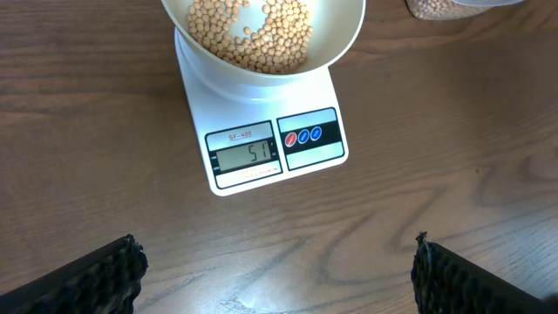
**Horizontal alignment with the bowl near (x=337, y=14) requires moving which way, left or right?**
I'm going with right.

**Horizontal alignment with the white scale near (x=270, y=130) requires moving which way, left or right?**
I'm going with left.

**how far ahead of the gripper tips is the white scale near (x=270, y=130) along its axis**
Looks like 198 mm.

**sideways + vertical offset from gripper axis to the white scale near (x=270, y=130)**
You'd move 10 mm left and 29 mm down.

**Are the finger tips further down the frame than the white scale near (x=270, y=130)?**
Yes.

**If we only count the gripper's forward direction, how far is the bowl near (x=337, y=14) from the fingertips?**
216 mm.

